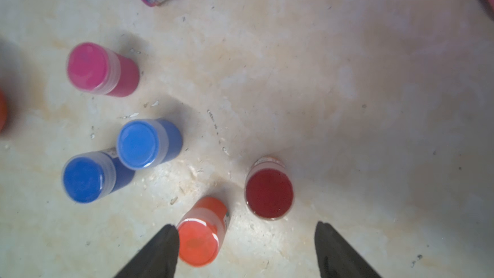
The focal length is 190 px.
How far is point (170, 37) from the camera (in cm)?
16.1
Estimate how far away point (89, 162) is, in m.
0.13
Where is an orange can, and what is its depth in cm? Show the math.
Location: (203, 225)
Opposite edges: (178, 223), (223, 238)
Size in pixels = sqrt((223 - 178)^2 + (238 - 223)^2) = 47 px
Actual size ≈ 3.1 cm
Depth = focal length * actual size / size in pixels = 190 * 3.1 / 47 = 12.5 cm
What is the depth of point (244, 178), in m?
0.16
